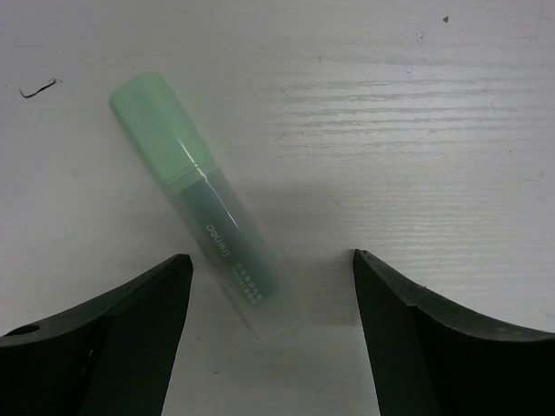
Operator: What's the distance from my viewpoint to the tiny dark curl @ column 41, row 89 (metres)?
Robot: The tiny dark curl @ column 41, row 89 sits about 0.156m away.
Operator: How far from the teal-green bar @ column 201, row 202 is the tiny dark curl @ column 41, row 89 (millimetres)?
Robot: My estimate is 85mm.
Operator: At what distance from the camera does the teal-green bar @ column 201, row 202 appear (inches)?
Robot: Close to 5.9in.
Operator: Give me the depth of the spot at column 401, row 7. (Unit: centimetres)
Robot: 14.1cm, roughly.
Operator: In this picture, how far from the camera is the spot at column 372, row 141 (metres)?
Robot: I'd estimate 0.146m.
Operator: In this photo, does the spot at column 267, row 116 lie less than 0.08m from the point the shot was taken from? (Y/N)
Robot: N.
